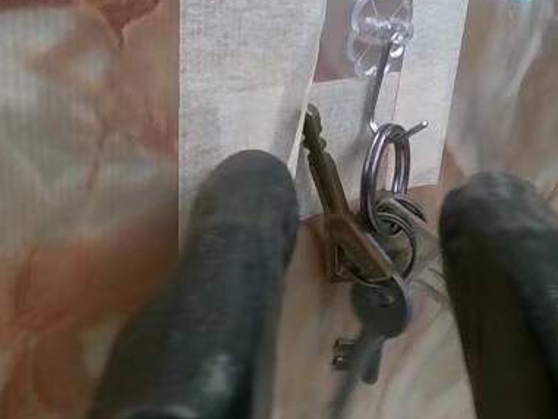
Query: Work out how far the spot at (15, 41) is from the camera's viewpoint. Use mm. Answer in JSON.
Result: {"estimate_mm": 80}
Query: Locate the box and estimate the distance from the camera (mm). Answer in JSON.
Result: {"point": null, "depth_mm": null}
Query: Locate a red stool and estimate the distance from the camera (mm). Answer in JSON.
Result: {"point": null, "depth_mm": null}
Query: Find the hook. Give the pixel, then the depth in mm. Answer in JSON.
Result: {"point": [382, 72], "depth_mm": 139}
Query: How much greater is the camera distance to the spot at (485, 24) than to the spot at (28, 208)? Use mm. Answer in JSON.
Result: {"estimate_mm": 79}
